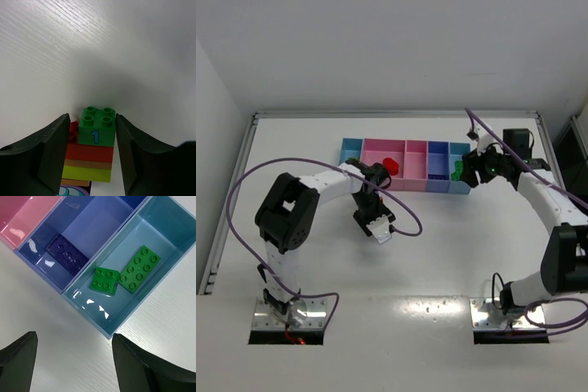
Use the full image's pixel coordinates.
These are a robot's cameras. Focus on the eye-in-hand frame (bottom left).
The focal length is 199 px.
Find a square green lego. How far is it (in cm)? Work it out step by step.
Position in the image: (104, 280)
Opposite edges: (92, 278), (116, 284)
Size in pixels = √((116 - 92)² + (284 - 278)²) = 25 px
Actual size ≈ 3.3 cm
Depth = focal length · actual size / size in pixels = 199 · 3.3 / 25 = 26.3 cm
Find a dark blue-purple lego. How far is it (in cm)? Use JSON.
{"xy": [67, 254], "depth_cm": 28.5}
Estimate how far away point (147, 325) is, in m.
0.289
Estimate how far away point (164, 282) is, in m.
0.289
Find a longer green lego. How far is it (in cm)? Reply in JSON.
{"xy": [139, 269], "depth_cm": 27.7}
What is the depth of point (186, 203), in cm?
29.0
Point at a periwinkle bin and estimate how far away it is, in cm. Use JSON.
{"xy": [98, 222], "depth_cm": 29.1}
